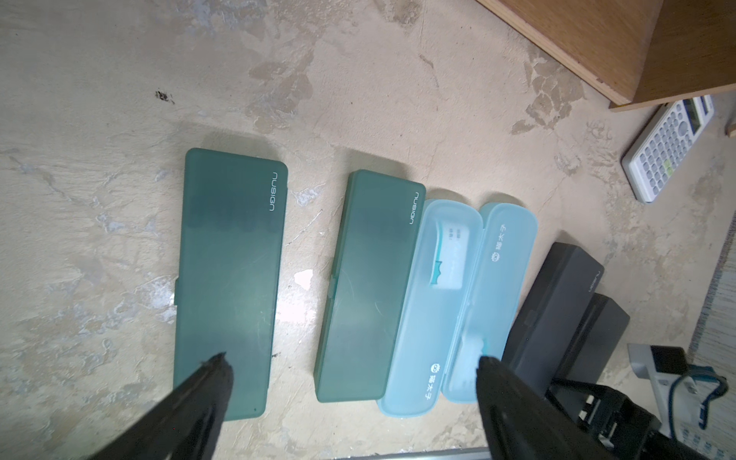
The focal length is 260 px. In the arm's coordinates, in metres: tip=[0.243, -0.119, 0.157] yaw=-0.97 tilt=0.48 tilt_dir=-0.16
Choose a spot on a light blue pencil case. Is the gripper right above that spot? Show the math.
Light blue pencil case: at (473, 248)
Spot straight below the gripper: (301, 263)
Offset right in the picture ≈ 0.174 m
Offset up in the picture ≈ 0.004 m
Picture right, in the arm's axes = (cos(yaw), sin(yaw)) = (cos(-0.97), sin(-0.97)) = (0.565, -0.825)
Picture up, in the arm's axes = (-sin(yaw), cos(yaw)) = (0.825, 0.565)
Move = offset right × picture right + offset up × picture up = 0.174 × (0.565, -0.825) + 0.004 × (0.825, 0.565) = (0.102, -0.141) m
Goal = tip + move = (0.243, -0.119) + (0.102, -0.141) = (0.345, -0.260) m
Distance to move = √(0.102² + (-0.141)²) = 0.174 m
Lined up (within 0.02 m)? 0.174 ≥ 0.02, so no
